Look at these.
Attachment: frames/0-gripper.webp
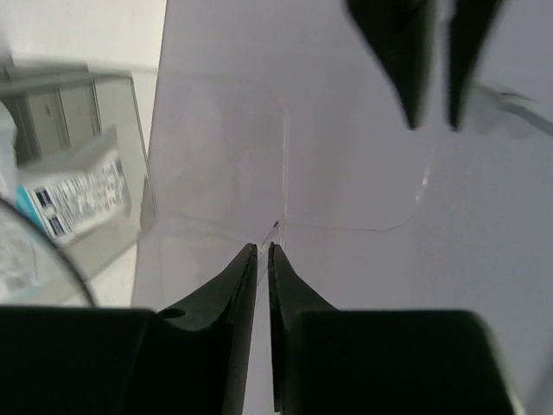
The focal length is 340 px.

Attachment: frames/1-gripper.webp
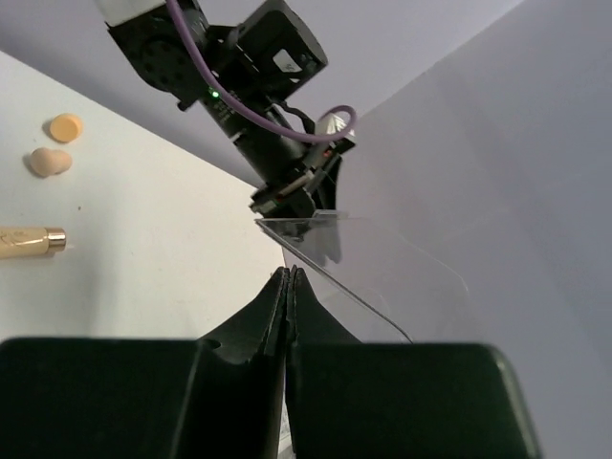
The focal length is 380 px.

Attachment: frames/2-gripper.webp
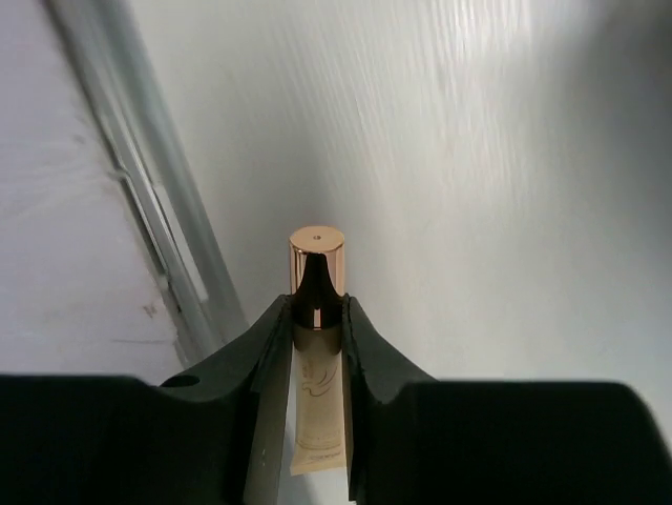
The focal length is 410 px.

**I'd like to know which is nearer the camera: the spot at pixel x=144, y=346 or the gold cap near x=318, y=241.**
the gold cap near x=318, y=241

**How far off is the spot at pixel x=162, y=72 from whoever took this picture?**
~204 millimetres

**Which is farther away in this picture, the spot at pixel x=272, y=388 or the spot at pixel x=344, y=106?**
the spot at pixel x=344, y=106

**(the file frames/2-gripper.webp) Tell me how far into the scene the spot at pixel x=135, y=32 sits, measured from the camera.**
~199 millimetres

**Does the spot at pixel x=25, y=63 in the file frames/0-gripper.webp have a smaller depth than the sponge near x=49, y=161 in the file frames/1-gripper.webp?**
yes

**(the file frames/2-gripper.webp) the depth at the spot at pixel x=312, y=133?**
~205 millimetres

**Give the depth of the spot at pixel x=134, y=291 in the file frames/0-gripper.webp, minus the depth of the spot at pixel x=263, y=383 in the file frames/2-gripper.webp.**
609 millimetres

